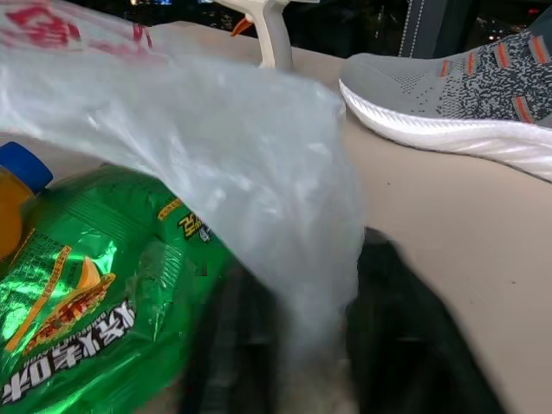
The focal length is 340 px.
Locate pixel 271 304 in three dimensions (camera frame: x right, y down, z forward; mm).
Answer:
(-1, 18, 64)

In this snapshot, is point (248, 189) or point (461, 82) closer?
point (248, 189)

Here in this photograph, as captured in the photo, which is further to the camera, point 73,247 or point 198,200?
point 73,247

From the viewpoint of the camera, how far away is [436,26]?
0.585 meters

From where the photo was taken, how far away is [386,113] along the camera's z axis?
10.82 inches

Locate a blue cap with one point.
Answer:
(25,166)

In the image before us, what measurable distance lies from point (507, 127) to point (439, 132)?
0.044 metres

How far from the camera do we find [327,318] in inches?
2.66

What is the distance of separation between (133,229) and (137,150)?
0.031 meters

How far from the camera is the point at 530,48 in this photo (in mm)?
240

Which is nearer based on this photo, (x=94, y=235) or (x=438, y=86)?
(x=94, y=235)

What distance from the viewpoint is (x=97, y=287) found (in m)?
0.089

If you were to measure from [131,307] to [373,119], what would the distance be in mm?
252

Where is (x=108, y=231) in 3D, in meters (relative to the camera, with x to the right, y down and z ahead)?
(-0.046, 0.007, 0.093)

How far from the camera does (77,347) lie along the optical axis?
0.282 ft

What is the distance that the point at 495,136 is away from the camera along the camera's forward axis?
0.247 meters

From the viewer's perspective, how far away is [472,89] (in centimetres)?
26.6

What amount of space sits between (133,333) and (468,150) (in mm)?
269
